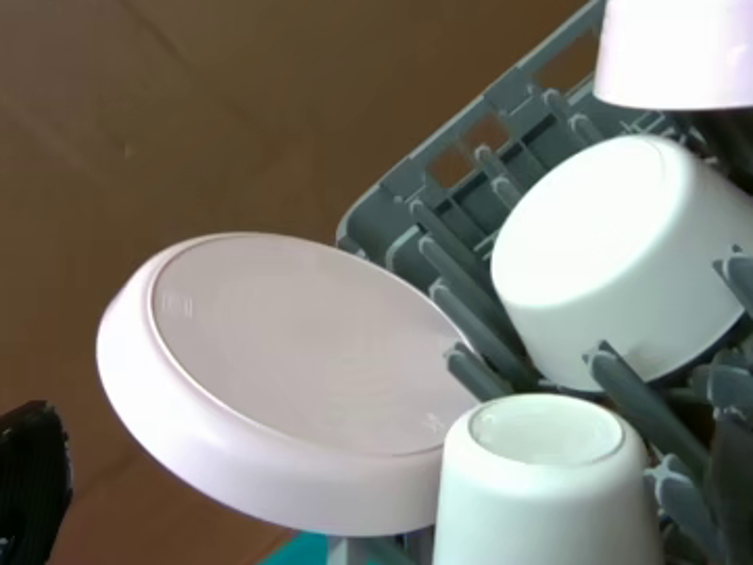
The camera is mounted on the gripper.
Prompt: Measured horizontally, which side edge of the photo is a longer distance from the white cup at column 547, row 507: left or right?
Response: left

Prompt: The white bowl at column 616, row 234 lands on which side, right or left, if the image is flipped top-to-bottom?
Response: right

